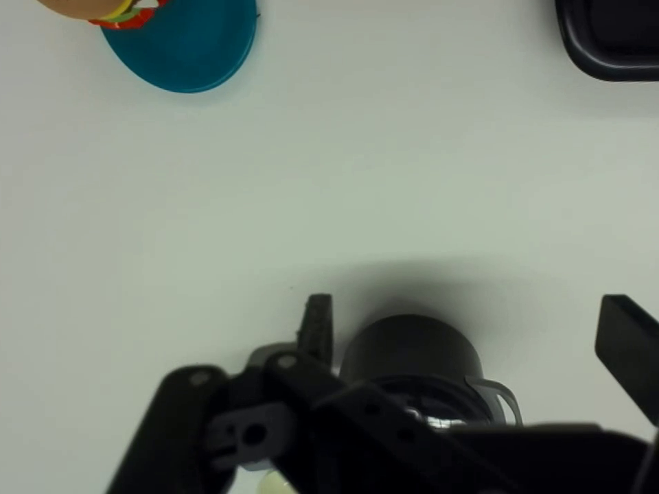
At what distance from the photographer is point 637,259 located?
0.34m

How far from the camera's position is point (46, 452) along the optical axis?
513mm

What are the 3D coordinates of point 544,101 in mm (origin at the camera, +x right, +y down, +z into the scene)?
(135, -91, 308)

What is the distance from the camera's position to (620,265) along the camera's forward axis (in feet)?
1.15

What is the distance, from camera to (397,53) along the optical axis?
30.8 centimetres

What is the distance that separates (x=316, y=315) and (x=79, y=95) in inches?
11.32

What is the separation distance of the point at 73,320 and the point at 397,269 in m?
0.27

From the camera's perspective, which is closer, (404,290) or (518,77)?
(518,77)

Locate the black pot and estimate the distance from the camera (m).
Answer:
[408, 346], 0.337 m

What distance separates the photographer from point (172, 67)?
1.068ft

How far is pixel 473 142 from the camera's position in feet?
1.07

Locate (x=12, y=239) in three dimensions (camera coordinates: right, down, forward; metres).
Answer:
(-0.242, -0.006, 0.405)

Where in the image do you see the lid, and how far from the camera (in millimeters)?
(438, 409), 306 millimeters

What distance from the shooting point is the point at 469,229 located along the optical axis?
35.2 centimetres

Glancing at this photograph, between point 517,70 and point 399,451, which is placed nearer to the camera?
point 399,451

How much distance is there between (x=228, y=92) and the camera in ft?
1.09

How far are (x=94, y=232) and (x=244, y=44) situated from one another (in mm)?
187

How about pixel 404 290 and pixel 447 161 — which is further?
pixel 404 290

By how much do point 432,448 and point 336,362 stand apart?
0.34m
